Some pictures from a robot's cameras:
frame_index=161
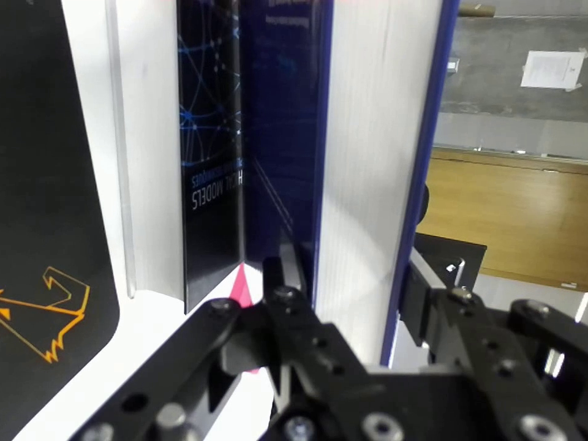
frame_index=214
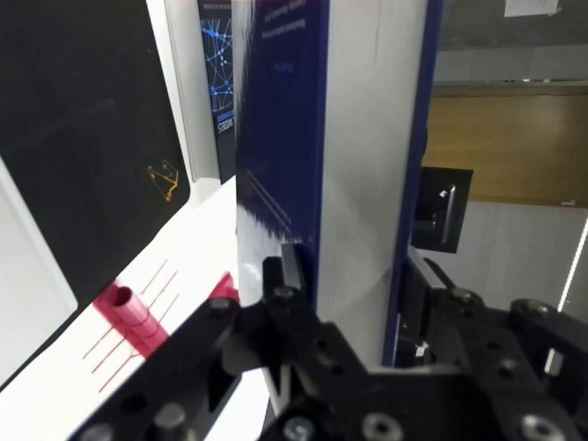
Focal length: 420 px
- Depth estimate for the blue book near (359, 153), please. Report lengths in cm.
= 13.9
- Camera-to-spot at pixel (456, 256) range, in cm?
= 459.3
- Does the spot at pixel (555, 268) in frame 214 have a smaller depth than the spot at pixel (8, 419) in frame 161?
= No.
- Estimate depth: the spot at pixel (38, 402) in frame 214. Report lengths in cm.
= 35.9
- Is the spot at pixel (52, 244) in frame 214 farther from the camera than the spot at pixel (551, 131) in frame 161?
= No.
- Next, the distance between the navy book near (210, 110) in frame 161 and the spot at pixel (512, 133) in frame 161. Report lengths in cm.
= 358.7
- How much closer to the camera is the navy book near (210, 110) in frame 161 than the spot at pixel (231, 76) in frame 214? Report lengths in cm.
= 31.0
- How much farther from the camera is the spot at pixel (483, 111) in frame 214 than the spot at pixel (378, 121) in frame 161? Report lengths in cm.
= 352.1
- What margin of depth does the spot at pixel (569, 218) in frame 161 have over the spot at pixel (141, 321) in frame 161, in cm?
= 312.4
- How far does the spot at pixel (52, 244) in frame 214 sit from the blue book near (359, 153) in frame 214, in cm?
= 32.1
